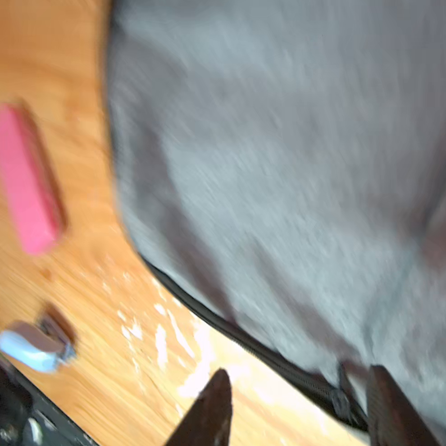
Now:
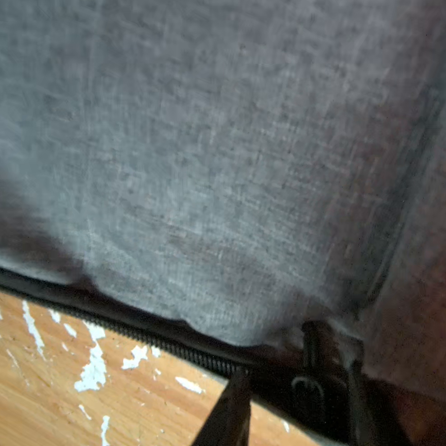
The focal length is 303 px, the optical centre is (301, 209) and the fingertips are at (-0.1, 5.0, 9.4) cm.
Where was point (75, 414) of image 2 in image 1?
[170, 413]
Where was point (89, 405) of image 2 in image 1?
[184, 406]
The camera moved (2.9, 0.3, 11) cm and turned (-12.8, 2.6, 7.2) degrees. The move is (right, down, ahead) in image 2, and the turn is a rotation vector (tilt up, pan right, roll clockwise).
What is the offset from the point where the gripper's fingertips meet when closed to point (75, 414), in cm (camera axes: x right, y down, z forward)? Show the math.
Match in image 1: (170, 413)
Lens distortion: small
Without the rotation = (170, 413) rotated by (12.8, -2.6, -7.2) degrees = (190, 342)
Parallax in x = 190 - 75 = 115 px
Pixels from centre = 190 - 301 = -111 px
Depth = (focal length * move right - pixels from centre * move ahead) / parallax = (303 * 2.9 - (-111) * 11) / 115 = (878.7 - (-1221)) / 115 = 2099.7 / 115 = 18.3 cm
Right of the camera ~ -13.7 cm
Down from the camera ~ 11.7 cm
Offset = (right, down, depth) - fingertips = (-13.7, 11.7, 18.3) - (-0.1, 5.0, 9.4) = (-13.6, 6.7, 8.9) cm
Is that point where the fingertips would close? no
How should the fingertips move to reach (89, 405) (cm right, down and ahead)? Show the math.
Match in image 1: (184, 406)
Lens distortion: small
Without the rotation = (184, 406) rotated by (12.8, -2.6, -7.2) degrees = (201, 335)
Parallax in x = 201 - 89 = 112 px
Pixels from centre = 201 - 301 = -100 px
Depth = (focal length * move right - pixels from centre * move ahead) / parallax = (303 * 2.9 - (-100) * 11) / 112 = (878.7 - (-1100)) / 112 = 1978.7 / 112 = 17.7 cm
Right of the camera ~ -12.4 cm
Down from the camera ~ 10.7 cm
Offset = (right, down, depth) - fingertips = (-12.4, 10.7, 17.7) - (-0.1, 5.0, 9.4) = (-12.3, 5.7, 8.3) cm
Is that point where the fingertips would close? no
